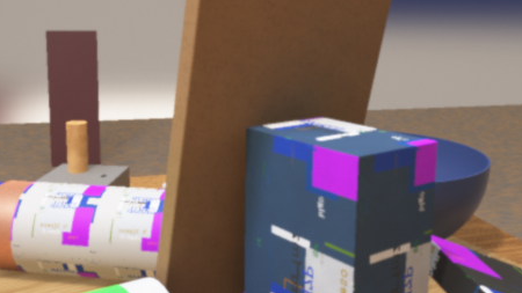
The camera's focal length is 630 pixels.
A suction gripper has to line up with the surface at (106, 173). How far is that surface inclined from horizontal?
0°
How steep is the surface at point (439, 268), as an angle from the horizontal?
69°
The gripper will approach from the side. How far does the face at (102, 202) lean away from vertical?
60°
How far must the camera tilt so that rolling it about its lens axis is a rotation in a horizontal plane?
77°
